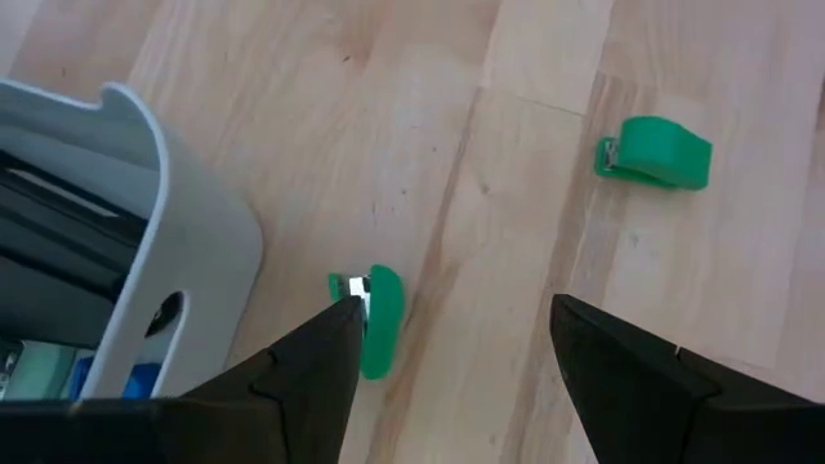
<question>how far to the grey bin @ (x=154, y=245) from gripper tips in each direction
No need to be exact. Reply in plain English.</question>
<answer>For the jaws to reach the grey bin @ (x=154, y=245), they need to travel 6 cm to the left, 3 cm up and 2 cm back.</answer>
